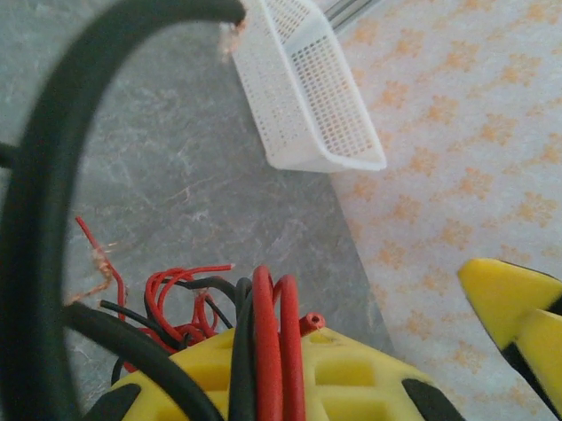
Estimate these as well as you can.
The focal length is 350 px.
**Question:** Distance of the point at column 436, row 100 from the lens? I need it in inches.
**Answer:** 24.6 inches

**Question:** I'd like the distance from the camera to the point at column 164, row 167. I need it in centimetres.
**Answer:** 36.8 centimetres

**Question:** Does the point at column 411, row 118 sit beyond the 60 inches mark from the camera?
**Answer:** no

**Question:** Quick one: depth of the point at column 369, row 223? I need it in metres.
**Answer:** 0.707 metres

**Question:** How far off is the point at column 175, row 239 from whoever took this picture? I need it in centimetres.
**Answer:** 34.4 centimetres

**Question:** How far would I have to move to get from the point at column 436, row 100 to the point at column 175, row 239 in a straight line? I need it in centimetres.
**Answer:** 52.5 centimetres

